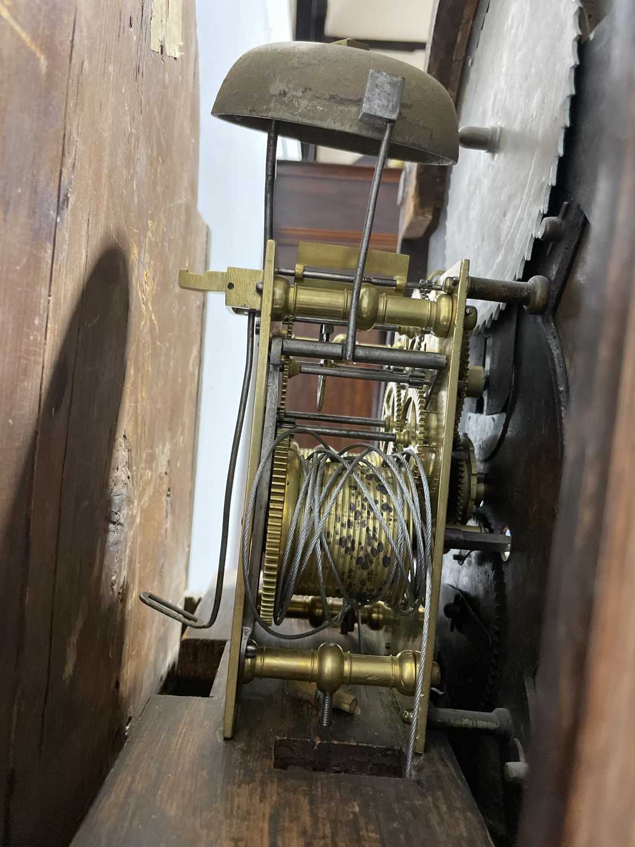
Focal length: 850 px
the wooden seatboard near (262, 794) range from camera (centimeters): 24.6
the steel rod near (226, 510) distance from lens (centimeters): 30.2
